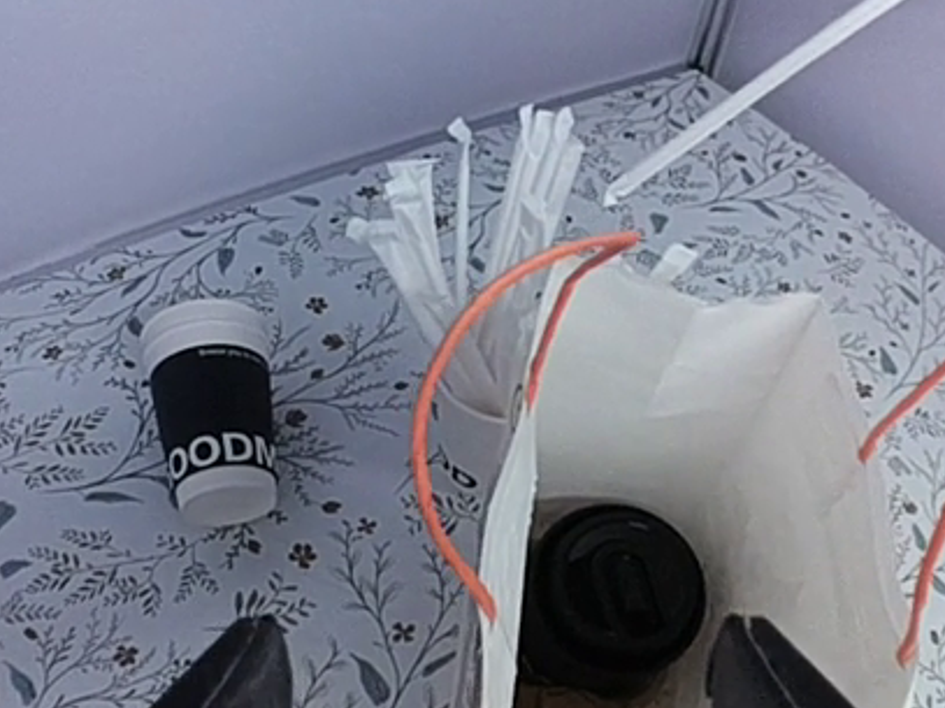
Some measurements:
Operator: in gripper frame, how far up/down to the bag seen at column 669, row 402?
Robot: down 110 millimetres
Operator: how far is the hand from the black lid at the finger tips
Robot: 269 millimetres
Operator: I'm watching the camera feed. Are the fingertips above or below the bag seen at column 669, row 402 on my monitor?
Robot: below
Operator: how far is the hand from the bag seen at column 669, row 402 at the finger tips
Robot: 247 millimetres
